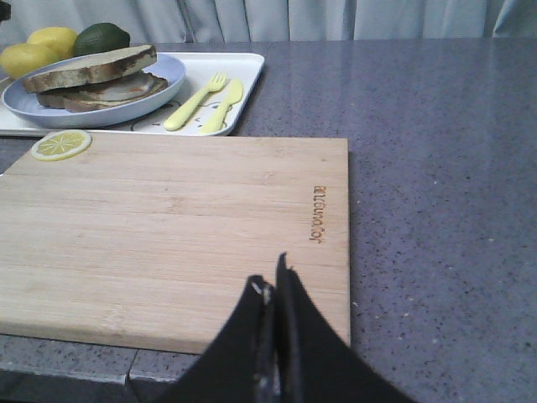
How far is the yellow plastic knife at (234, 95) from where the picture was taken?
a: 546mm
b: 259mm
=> a
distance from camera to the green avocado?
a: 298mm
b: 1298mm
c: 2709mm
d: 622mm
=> d
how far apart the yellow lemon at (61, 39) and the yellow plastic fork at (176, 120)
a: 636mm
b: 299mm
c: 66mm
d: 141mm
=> b
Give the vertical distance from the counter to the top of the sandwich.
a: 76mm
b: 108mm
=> a
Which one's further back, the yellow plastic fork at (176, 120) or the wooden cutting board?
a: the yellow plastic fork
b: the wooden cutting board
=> a
